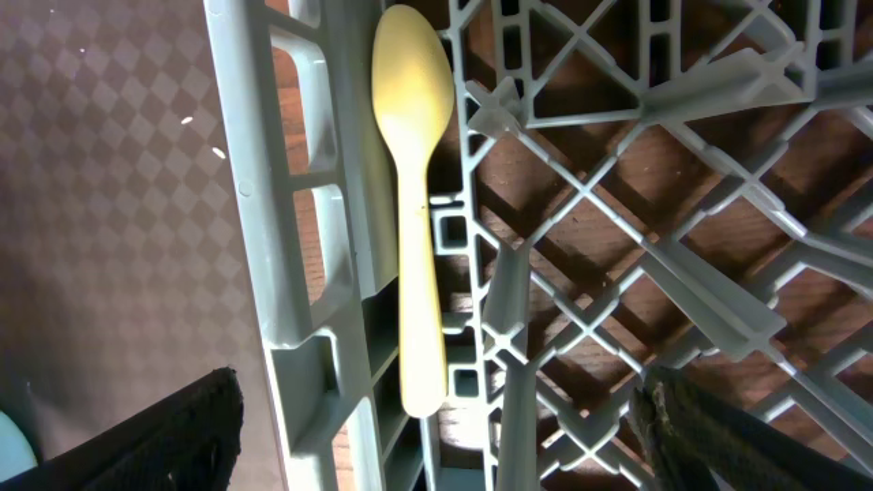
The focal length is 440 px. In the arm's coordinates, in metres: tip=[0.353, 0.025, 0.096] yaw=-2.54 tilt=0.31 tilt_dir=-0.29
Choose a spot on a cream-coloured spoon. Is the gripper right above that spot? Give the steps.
Cream-coloured spoon: at (413, 89)
Spot straight below the gripper: (477, 289)
Error right in the picture ≈ -0.021 m
Error up in the picture ≈ 0.076 m
Picture right, in the arm's axes = (cos(yaw), sin(yaw)) = (cos(-2.54), sin(-2.54)) = (-0.824, -0.566)
Picture up, in the arm's axes = (-sin(yaw), cos(yaw)) = (0.566, -0.824)
Move = error right × picture right + error up × picture up = -0.021 × (-0.824, -0.566) + 0.076 × (0.566, -0.824) = (0.060, -0.051) m
Goal = tip + move = (0.353, 0.025) + (0.060, -0.051) = (0.413, -0.026) m
Distance to move = √(0.060² + (-0.051)²) = 0.079 m
Lined up (within 0.02 m)? 0.079 ≥ 0.02, so no
